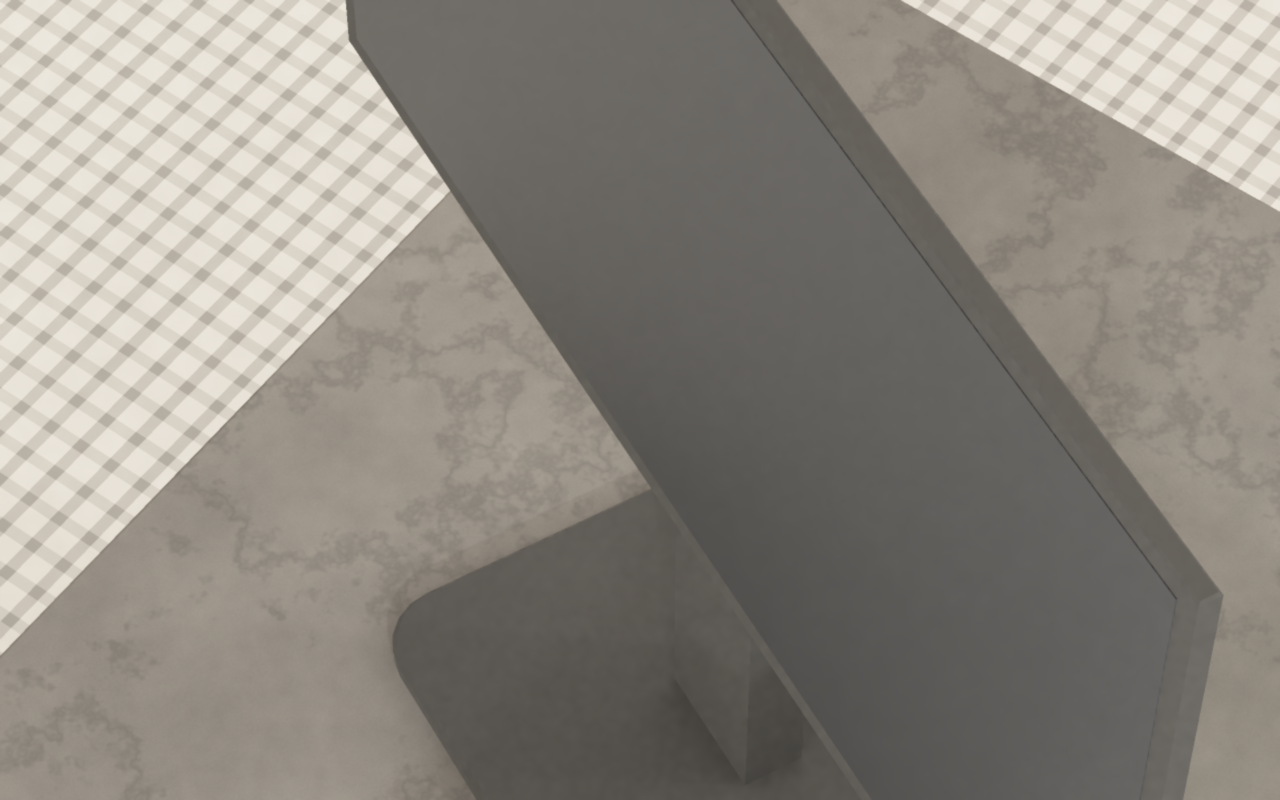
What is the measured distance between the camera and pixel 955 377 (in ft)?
4.253

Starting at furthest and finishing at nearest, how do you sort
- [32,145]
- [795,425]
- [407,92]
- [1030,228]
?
[32,145]
[1030,228]
[407,92]
[795,425]

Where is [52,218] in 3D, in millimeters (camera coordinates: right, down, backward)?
(-349, -108, -2669)

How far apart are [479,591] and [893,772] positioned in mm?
301

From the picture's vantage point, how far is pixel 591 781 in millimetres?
1713

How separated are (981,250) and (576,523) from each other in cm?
21.9

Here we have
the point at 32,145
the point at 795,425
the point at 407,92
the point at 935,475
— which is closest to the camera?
the point at 935,475

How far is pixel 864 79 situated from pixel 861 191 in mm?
625

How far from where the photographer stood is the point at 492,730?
1.726 meters

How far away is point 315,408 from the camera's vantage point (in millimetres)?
1824

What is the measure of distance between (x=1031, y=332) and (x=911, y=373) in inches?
20.64

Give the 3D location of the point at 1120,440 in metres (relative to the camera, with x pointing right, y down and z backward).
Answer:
(0.194, 0.016, -1.815)

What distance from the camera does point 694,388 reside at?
5.010 feet

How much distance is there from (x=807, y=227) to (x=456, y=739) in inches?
16.79

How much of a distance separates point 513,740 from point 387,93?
0.831 feet

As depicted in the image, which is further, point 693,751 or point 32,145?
point 32,145

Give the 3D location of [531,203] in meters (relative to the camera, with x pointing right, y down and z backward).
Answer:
(-0.039, -0.071, -1.611)

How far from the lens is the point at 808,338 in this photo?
4.589ft

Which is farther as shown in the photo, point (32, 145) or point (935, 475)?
point (32, 145)

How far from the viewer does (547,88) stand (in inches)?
60.49

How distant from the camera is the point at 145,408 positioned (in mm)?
2590

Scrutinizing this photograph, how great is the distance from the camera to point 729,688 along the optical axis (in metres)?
1.676
